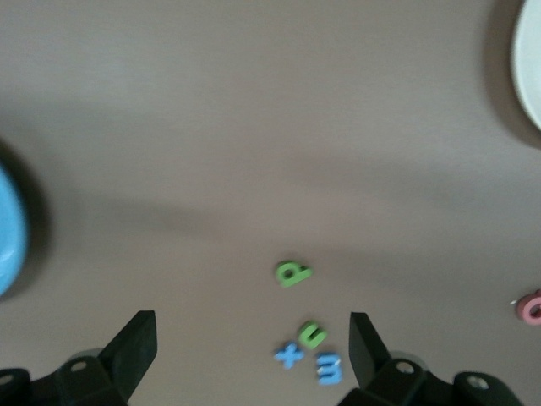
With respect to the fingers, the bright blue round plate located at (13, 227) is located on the left.
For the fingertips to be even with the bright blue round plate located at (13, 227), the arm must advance 0.145 m.
